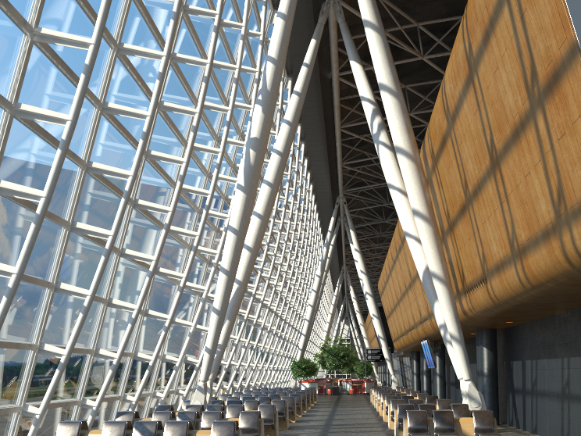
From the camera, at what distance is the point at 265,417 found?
55.3 ft

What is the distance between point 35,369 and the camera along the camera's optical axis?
12105mm

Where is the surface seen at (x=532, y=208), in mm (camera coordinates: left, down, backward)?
(-3767, -138, -10939)

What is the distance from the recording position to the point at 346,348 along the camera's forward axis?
50780mm

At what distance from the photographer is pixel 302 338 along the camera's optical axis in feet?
167

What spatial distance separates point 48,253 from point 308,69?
14.2 meters

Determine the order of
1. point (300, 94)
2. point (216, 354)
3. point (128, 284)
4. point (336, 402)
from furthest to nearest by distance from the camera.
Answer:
1. point (336, 402)
2. point (300, 94)
3. point (216, 354)
4. point (128, 284)

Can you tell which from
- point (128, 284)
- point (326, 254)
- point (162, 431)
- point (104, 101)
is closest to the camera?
point (162, 431)

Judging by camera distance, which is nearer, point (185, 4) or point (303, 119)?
point (185, 4)

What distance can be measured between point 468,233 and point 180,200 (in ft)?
25.3

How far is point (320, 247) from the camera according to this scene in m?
61.2

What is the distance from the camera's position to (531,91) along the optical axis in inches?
389

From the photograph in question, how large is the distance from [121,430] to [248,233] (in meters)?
10.9

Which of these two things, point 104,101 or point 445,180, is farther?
point 445,180

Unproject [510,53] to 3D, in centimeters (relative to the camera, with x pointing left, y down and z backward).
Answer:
(-315, -232, -1039)

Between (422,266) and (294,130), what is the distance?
6.24 meters

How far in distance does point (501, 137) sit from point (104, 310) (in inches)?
344

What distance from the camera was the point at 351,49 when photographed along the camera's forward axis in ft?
79.3

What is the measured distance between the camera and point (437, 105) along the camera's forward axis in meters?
16.0

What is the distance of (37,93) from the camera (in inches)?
420

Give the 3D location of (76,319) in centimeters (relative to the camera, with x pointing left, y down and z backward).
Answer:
(426, 201, -1347)

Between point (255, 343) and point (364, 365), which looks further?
point (364, 365)

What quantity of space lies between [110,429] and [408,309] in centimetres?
2253
